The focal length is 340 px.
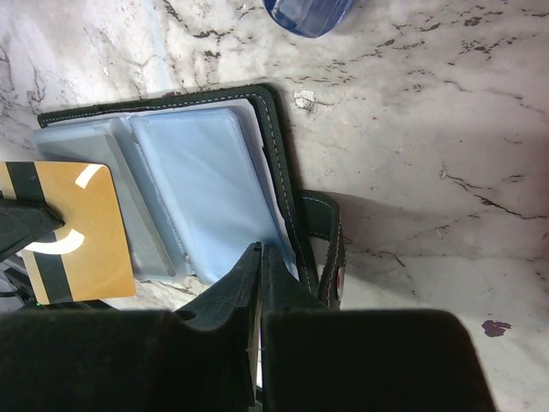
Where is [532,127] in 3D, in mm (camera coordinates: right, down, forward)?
(64, -20, 84)

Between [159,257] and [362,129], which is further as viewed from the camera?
[159,257]

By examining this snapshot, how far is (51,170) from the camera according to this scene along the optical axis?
0.540 ft

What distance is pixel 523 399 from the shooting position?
0.131 m

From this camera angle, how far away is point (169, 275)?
7.49 inches

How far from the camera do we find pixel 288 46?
10.4cm

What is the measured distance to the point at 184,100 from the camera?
0.131 m

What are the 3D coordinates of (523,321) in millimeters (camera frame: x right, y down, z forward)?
(84, 39, 113)

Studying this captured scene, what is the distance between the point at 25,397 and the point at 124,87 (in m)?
0.148

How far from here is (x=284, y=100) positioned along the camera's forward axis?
11.4 centimetres

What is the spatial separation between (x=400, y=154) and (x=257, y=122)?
0.158 ft

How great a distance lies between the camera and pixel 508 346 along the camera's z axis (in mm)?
122

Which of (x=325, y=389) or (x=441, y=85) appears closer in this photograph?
(x=325, y=389)

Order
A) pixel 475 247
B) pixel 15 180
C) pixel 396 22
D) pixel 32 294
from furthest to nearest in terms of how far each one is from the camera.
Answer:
pixel 32 294 → pixel 15 180 → pixel 475 247 → pixel 396 22

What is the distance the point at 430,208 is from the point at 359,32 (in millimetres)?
58

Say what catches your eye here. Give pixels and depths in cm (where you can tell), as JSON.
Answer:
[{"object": "snap strap", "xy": [331, 249], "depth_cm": 11.3}, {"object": "blue pen", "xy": [307, 12]}]

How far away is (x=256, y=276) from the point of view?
10.6 cm

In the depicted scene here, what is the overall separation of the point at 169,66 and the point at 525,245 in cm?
13.8
